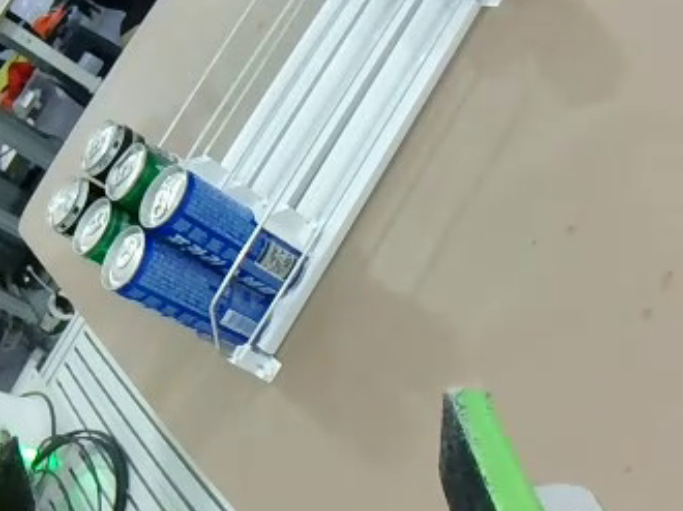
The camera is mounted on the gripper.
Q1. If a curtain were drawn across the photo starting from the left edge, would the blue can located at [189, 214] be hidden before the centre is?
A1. Yes.

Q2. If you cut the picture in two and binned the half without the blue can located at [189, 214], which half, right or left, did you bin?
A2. Right.

